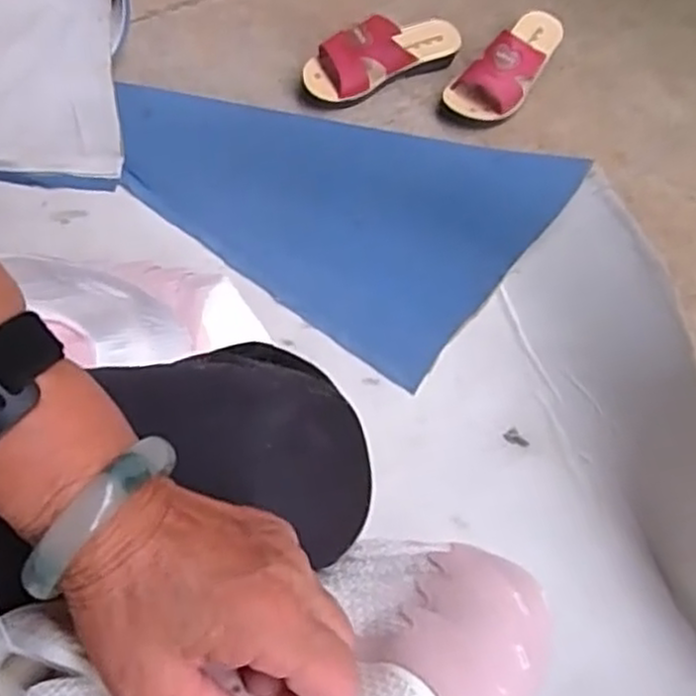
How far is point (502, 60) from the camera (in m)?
0.944
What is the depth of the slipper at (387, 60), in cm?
96.2
